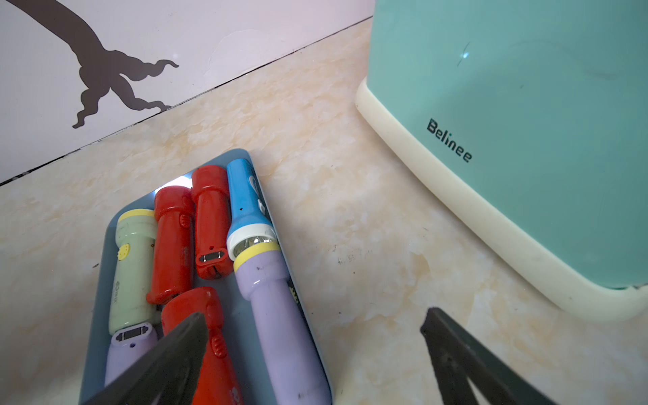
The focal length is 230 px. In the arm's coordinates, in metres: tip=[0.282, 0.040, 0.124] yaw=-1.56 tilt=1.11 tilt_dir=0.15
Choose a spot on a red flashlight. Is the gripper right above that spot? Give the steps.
Red flashlight: pixel (217, 390)
Spot straight below the gripper: (355, 348)
Error right in the image ~ -0.099 m
Error up in the image ~ -0.025 m
Image right, in the arm's axes = (cos(yaw), sin(yaw)) = (cos(-1.56), sin(-1.56)) = (0.011, -1.000)
Image up, in the arm's axes = (-sin(yaw), cos(yaw)) = (1.000, 0.011)
Move = error right * image right + error up * image up = -0.099 * (0.011, -1.000) + (-0.025) * (1.000, 0.011) = (-0.026, 0.099) m
Target = tip + move = (0.282, 0.040) + (-0.026, 0.099) = (0.256, 0.139) m
Length of the move = sqrt((-0.026)**2 + 0.099**2) = 0.102 m
Lined up (within 0.02 m)? 0.102 >= 0.02, so no
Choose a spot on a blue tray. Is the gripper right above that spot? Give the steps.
Blue tray: pixel (239, 331)
Spot straight below the gripper: (355, 348)
Error right in the image ~ -0.109 m
Error up in the image ~ 0.014 m
Image right, in the arm's axes = (cos(yaw), sin(yaw)) = (cos(-1.56), sin(-1.56)) = (0.011, -1.000)
Image up, in the arm's axes = (-sin(yaw), cos(yaw)) = (1.000, 0.011)
Move = error right * image right + error up * image up = -0.109 * (0.011, -1.000) + 0.014 * (1.000, 0.011) = (0.013, 0.109) m
Target = tip + move = (0.282, 0.040) + (0.013, 0.109) = (0.295, 0.149) m
Length of the move = sqrt(0.013**2 + 0.109**2) = 0.110 m
Lined up (within 0.02 m)? 0.110 >= 0.02, so no
